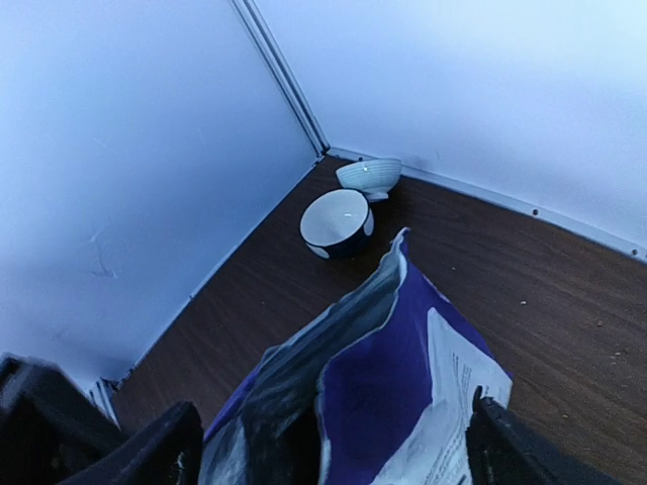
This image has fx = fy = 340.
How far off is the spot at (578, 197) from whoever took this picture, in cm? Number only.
40
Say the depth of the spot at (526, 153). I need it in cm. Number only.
42
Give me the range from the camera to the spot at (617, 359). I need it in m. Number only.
0.29
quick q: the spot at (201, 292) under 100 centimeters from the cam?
yes
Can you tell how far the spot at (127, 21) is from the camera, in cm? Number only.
41
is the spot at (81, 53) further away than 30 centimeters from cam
yes
